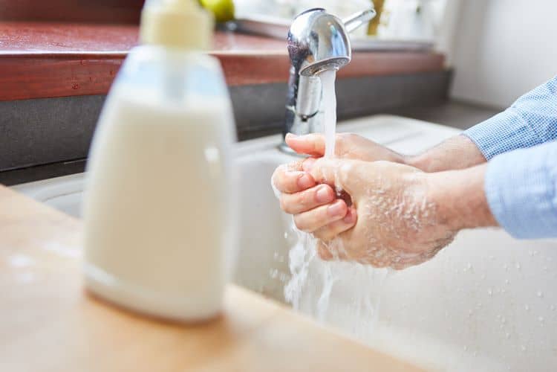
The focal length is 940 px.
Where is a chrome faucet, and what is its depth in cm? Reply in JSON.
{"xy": [314, 59], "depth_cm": 81.7}
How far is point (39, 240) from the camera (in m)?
0.579
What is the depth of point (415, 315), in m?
0.884
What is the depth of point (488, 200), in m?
0.651
